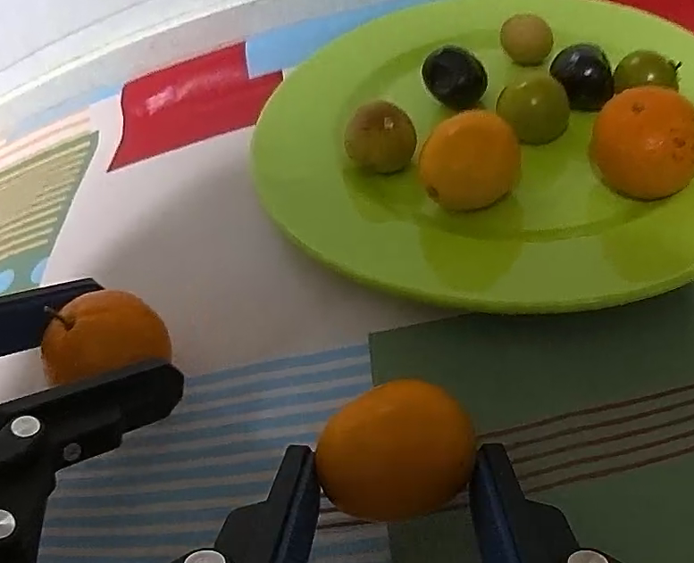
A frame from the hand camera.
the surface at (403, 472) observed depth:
9.8 centimeters
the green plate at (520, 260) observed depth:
15.8 centimeters
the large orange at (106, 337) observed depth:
13.4 centimeters
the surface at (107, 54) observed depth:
30.8 centimeters
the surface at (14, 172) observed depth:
32.1 centimeters
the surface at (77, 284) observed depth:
16.0 centimeters
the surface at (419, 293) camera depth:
15.2 centimeters
